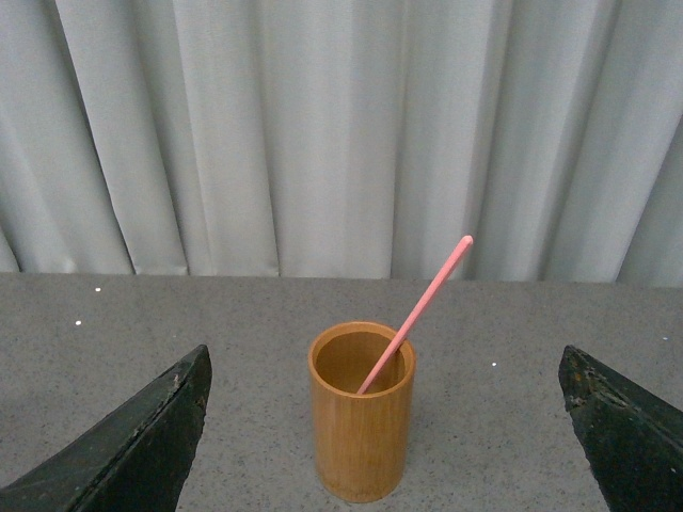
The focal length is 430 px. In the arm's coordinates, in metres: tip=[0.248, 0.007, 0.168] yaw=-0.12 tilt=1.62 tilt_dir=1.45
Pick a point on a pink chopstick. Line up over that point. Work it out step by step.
Pink chopstick: pixel (463, 245)
Where the gripper would land: below the image
Error right in the image ~ 0.076 m
Error up in the image ~ 0.191 m
Image right, in the arm's axes = (cos(yaw), sin(yaw)) = (cos(-0.12), sin(-0.12)) = (0.993, -0.120)
Image up, in the arm's axes = (-sin(yaw), cos(yaw)) = (0.120, 0.993)
Move = error right * image right + error up * image up = 0.076 * (0.993, -0.120) + 0.191 * (0.120, 0.993) = (0.098, 0.181) m
New position = tip + move = (0.248, 0.007) + (0.098, 0.181) = (0.346, 0.188) m
Length of the move = sqrt(0.098**2 + 0.181**2) = 0.206 m
Lined up before moving (within 0.02 m)? 0.206 >= 0.02, so no
